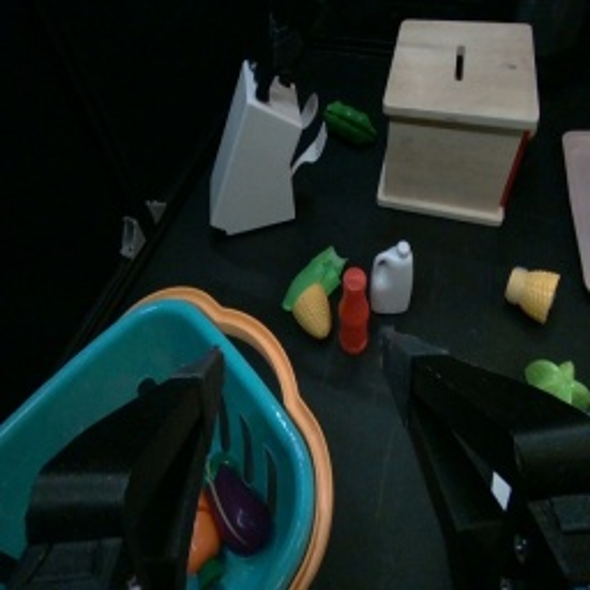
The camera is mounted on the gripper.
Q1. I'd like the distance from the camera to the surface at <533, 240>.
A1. 15.3 inches

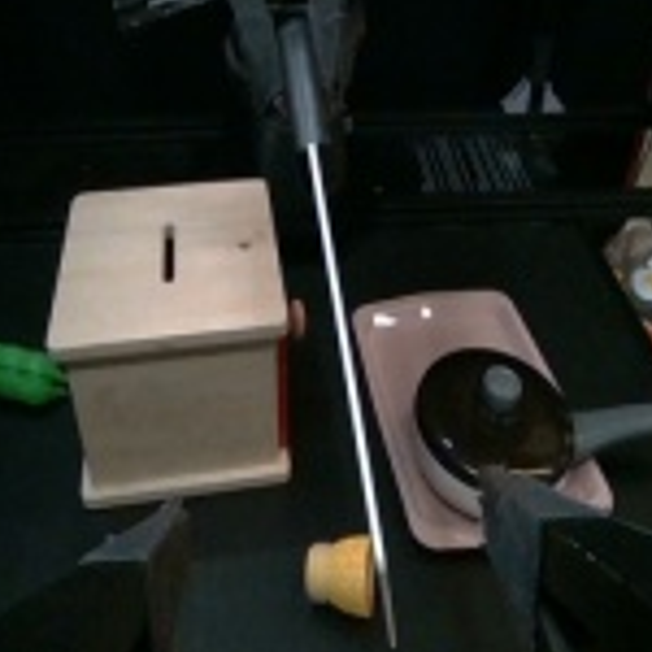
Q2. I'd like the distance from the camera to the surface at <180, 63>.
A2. 29.4 inches

